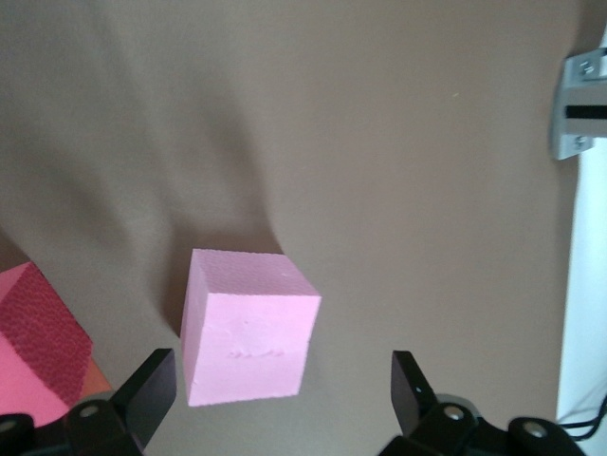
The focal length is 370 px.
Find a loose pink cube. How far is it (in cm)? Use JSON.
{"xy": [248, 326], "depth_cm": 18.0}
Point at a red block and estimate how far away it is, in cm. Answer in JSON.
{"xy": [42, 328], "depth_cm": 16.8}
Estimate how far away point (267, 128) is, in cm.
21.4
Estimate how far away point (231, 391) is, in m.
0.188
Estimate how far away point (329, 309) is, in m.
0.271
